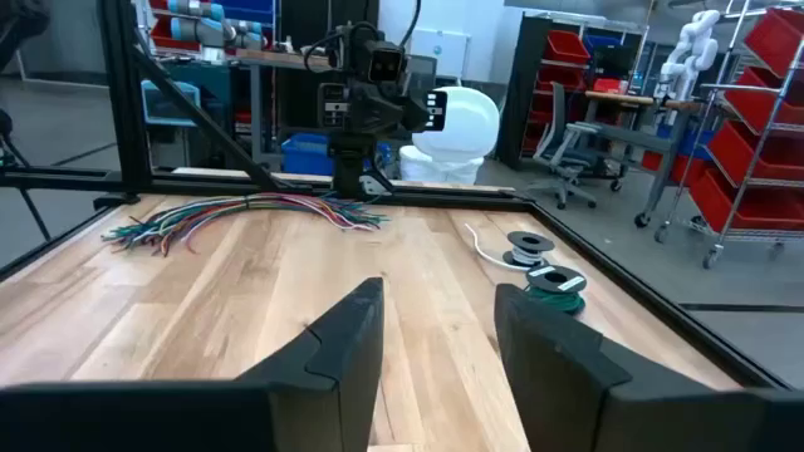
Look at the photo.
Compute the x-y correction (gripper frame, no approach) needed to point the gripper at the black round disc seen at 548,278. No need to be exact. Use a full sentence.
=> It's 0.16 m to the right and 0.17 m down in the gripper's frame.
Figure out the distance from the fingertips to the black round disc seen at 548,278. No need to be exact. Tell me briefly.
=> Around 0.40 m to the black round disc seen at 548,278.
